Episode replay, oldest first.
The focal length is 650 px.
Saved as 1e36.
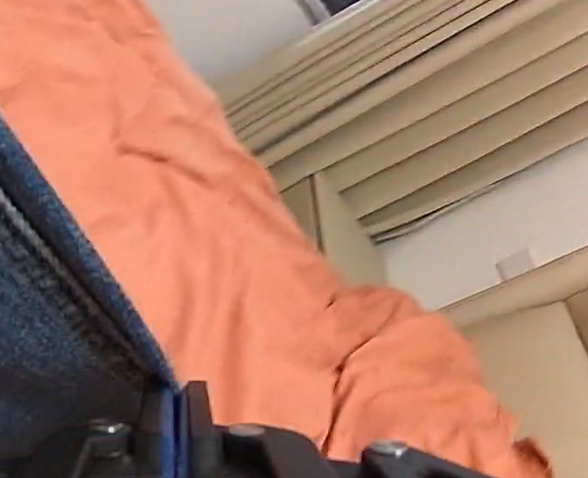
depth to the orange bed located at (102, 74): 0.66 meters.
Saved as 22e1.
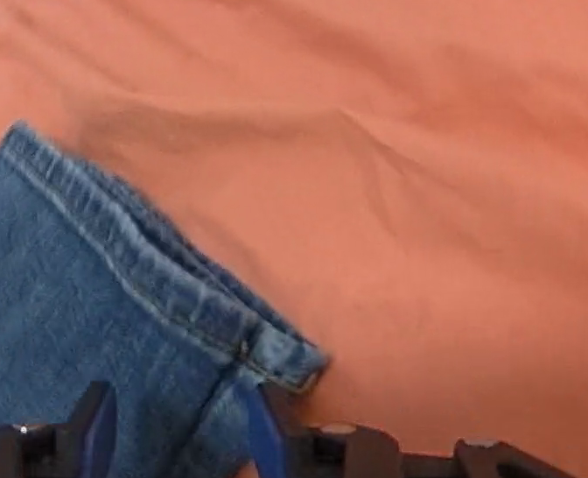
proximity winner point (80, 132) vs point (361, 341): Point (361, 341).
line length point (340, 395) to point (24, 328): 0.11 meters.
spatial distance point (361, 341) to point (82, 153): 0.14 meters.
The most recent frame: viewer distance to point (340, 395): 0.18 meters.
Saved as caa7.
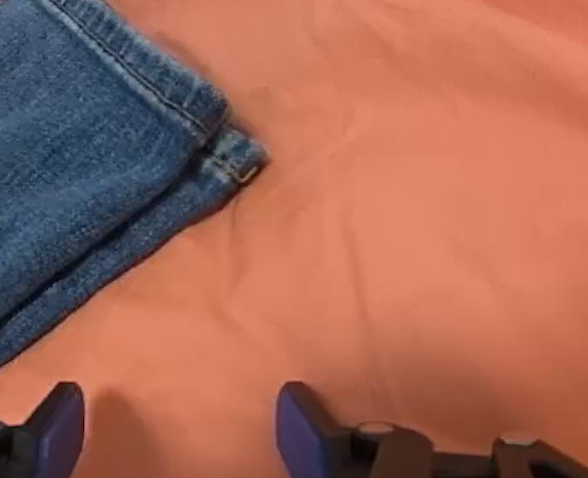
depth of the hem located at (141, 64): 0.22 meters.
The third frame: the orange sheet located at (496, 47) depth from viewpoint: 0.20 meters.
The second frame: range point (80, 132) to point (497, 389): 0.20 meters.
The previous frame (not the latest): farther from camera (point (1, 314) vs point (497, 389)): Point (1, 314).
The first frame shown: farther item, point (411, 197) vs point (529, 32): Point (411, 197).
